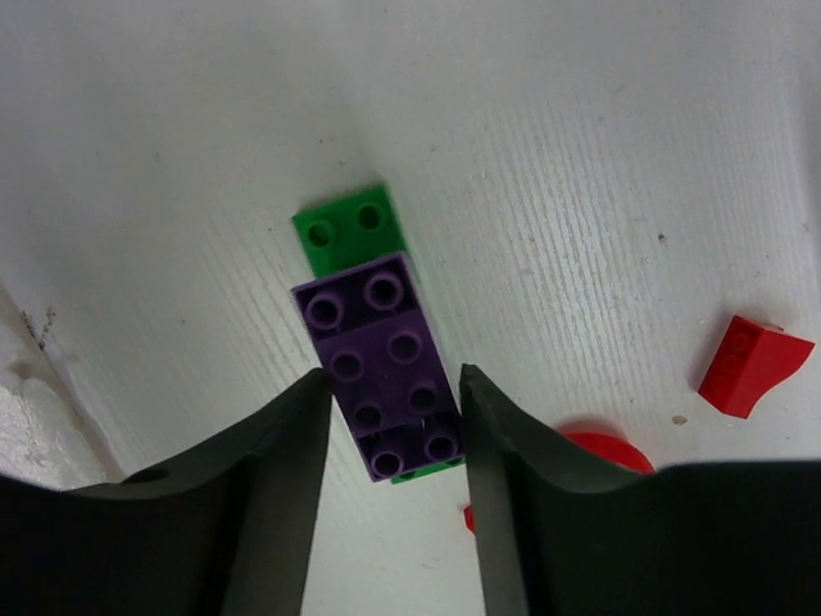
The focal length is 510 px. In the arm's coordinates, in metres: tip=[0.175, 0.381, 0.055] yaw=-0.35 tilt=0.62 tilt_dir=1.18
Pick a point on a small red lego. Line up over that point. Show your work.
Small red lego: pixel (757, 356)
Going straight down, the gripper lands at: (395, 377)
Error right in the image ≈ 0.117 m
Error up in the image ≈ -0.001 m
Image right, in the arm's axes = (cos(yaw), sin(yaw)) = (cos(-0.35), sin(-0.35)) = (0.939, -0.343)
Image up, in the arm's axes = (-sin(yaw), cos(yaw)) = (0.343, 0.939)
Move = error right × image right + error up × image up = 0.117 × (0.939, -0.343) + (-0.001) × (0.343, 0.939) = (0.110, -0.041) m
Target = tip + move = (0.175, 0.381) + (0.110, -0.041) = (0.285, 0.340) m
Length of the move = √(0.110² + (-0.041)²) = 0.117 m
Lined up before the move (within 0.02 m)? 0.117 ≥ 0.02, so no
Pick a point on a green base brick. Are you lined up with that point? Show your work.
Green base brick: pixel (352, 230)
Going straight down, the gripper lands at: (395, 377)
Error right in the image ≈ -0.013 m
Error up in the image ≈ 0.041 m
Image right, in the arm's axes = (cos(yaw), sin(yaw)) = (cos(-0.35), sin(-0.35)) = (0.939, -0.343)
Image up, in the arm's axes = (-sin(yaw), cos(yaw)) = (0.343, 0.939)
Move = error right × image right + error up × image up = -0.013 × (0.939, -0.343) + 0.041 × (0.343, 0.939) = (0.002, 0.043) m
Target = tip + move = (0.175, 0.381) + (0.002, 0.043) = (0.177, 0.424) m
Length of the move = √(0.002² + 0.043²) = 0.043 m
Lined up (within 0.02 m)? 0.043 ≥ 0.02, so no
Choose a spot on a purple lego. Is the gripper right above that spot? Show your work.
Purple lego: pixel (363, 317)
Going straight down, the gripper lands at: (395, 377)
Error right in the image ≈ -0.008 m
Error up in the image ≈ 0.022 m
Image right, in the arm's axes = (cos(yaw), sin(yaw)) = (cos(-0.35), sin(-0.35)) = (0.939, -0.343)
Image up, in the arm's axes = (-sin(yaw), cos(yaw)) = (0.343, 0.939)
Move = error right × image right + error up × image up = -0.008 × (0.939, -0.343) + 0.022 × (0.343, 0.939) = (0.000, 0.023) m
Target = tip + move = (0.175, 0.381) + (0.000, 0.023) = (0.175, 0.404) m
Length of the move = √(0.000² + 0.023²) = 0.023 m
Lined up (within 0.02 m)? 0.023 ≥ 0.02, so no
